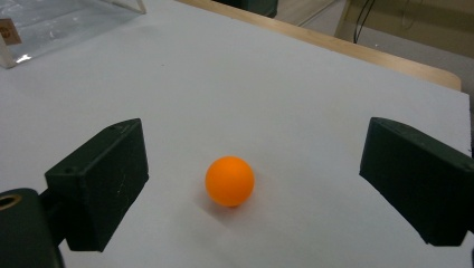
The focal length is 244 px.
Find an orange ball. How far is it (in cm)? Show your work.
Location: (228, 182)
Endpoints: (229, 157), (229, 207)
Size in pixels = 207 - 157 = 50 px
True size: about 3.9 cm
Depth = focal length * true size / size in pixels = 244 * 3.9 / 50 = 19.0 cm
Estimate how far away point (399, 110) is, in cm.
29.7
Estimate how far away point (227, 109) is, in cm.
28.6
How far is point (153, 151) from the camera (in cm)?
23.9
